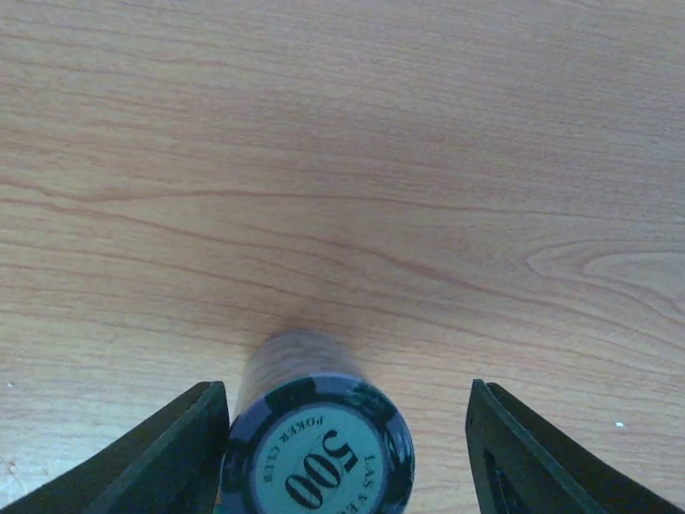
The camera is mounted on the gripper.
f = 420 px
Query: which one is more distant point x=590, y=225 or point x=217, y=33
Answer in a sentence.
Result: My answer is point x=590, y=225.
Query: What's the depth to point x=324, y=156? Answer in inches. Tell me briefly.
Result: Estimated at 6.2 in.
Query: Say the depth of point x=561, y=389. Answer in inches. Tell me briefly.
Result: Roughly 6.8 in.
